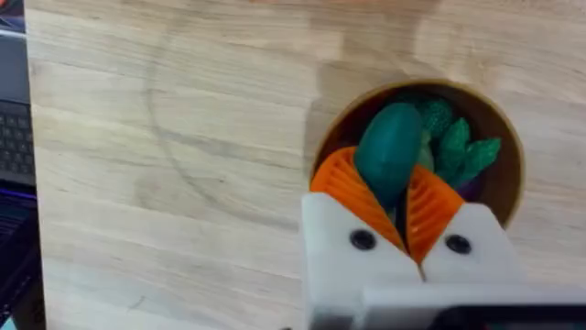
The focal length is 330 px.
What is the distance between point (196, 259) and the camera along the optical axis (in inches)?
14.43

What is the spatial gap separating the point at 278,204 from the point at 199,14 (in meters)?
0.204

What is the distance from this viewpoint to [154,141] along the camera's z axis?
35.3cm

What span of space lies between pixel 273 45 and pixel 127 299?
32.6cm

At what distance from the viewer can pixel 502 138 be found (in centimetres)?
22.7

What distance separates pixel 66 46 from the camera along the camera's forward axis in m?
0.350

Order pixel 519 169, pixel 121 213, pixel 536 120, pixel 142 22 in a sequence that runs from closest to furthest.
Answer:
pixel 519 169 → pixel 536 120 → pixel 142 22 → pixel 121 213

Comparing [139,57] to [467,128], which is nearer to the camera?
[467,128]

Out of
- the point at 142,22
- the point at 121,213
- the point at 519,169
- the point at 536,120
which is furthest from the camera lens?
the point at 121,213

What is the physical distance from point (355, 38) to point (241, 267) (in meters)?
0.258

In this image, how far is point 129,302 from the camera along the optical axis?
1.268 feet

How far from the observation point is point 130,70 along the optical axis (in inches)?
13.60

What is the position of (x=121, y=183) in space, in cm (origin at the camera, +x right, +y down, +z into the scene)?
(-18.6, 1.7, 36.7)

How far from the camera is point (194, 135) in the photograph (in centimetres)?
34.6

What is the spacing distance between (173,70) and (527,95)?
336mm

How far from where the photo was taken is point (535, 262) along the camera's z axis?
32.1 centimetres

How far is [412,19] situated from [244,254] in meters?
0.281

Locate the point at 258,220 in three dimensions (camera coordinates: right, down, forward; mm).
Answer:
(-33, 55, 350)

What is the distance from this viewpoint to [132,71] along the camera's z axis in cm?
34.5

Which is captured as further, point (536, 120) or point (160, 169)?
point (160, 169)

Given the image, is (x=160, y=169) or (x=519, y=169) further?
(x=160, y=169)

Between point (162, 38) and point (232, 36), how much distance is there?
2.87 inches

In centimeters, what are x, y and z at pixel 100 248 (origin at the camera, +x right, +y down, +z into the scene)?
(-21.7, 9.2, 38.1)
